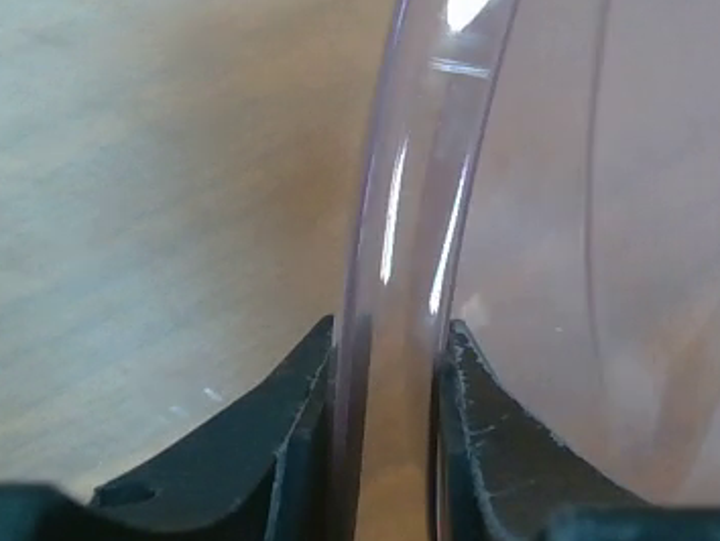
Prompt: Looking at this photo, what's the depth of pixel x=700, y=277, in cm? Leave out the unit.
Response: 21.1

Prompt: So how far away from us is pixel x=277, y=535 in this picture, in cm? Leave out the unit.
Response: 6.5

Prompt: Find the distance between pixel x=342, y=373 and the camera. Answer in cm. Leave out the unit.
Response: 11.5

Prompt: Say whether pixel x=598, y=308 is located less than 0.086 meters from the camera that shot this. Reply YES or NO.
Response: NO

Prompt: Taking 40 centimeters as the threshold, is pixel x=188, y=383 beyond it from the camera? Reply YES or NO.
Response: NO

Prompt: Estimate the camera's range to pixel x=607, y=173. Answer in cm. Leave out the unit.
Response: 20.1

